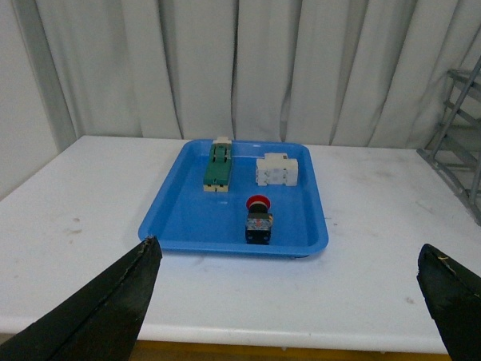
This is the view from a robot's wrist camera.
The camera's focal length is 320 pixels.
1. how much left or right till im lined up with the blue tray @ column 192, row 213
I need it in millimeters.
113 millimetres left
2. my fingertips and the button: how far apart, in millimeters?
366 millimetres
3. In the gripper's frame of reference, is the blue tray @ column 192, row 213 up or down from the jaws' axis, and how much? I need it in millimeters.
253 millimetres down
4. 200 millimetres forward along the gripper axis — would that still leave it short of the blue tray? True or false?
true
